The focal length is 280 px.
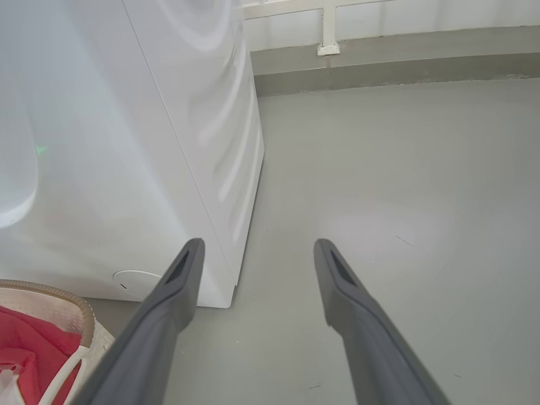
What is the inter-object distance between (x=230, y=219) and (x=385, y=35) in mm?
1030

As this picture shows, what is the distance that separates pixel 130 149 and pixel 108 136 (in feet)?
0.058

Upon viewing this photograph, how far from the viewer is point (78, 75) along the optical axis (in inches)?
6.89

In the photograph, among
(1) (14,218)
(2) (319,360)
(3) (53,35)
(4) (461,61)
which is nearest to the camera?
(3) (53,35)

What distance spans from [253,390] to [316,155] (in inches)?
22.10

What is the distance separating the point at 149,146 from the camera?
22.7cm

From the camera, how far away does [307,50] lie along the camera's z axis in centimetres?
106.1

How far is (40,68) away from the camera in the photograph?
173 mm

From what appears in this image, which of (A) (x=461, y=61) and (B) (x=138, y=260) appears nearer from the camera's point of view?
(B) (x=138, y=260)

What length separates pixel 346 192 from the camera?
64.4 cm

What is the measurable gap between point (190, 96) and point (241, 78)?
259mm

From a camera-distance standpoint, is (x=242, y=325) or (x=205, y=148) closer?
(x=205, y=148)

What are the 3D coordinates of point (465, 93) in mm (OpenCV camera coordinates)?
(587, -329, 886)

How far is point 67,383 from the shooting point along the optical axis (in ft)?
0.902

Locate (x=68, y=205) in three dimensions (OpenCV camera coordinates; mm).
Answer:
(-212, 3, 274)

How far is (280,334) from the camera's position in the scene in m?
0.431

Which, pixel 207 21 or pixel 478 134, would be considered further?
pixel 478 134

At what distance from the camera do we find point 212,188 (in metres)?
0.371

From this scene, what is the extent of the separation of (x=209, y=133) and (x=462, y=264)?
47.5cm

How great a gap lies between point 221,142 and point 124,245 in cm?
19.5

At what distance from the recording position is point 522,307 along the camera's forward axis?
1.400 ft

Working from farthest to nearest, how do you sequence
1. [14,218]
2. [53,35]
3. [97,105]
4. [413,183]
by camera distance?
[413,183]
[14,218]
[97,105]
[53,35]

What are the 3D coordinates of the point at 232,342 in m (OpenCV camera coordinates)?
(-0.062, 0.227, 0.428)
